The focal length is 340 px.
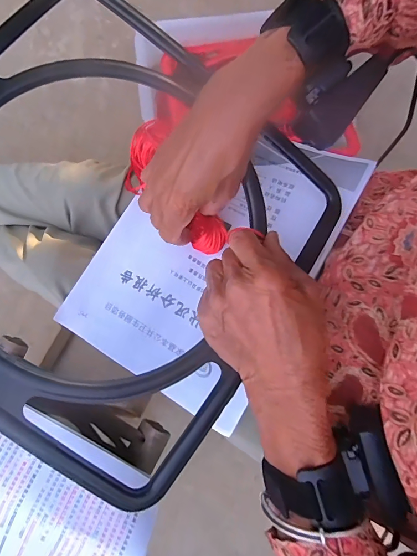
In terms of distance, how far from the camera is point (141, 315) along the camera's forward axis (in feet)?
1.148

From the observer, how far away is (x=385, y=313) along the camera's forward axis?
0.974 ft

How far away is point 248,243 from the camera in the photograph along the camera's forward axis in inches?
10.13

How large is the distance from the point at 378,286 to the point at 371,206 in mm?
102

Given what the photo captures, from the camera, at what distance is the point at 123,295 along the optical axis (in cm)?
35.7

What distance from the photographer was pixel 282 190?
0.376m

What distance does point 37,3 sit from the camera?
242 millimetres

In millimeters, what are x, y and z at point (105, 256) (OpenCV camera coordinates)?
(-122, -31, 371)

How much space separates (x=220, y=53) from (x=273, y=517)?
80.8 centimetres

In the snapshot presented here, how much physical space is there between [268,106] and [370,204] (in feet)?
0.580

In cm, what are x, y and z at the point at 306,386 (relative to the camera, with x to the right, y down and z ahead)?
(6.0, 6.7, 25.3)

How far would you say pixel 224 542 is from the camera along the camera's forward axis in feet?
2.436

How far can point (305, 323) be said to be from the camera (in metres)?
0.250

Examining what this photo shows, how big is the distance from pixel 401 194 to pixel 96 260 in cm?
29.2

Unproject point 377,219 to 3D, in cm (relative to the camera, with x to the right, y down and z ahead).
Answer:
(13.3, -5.6, 30.6)

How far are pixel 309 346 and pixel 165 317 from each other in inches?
6.05

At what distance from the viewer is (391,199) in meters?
0.299
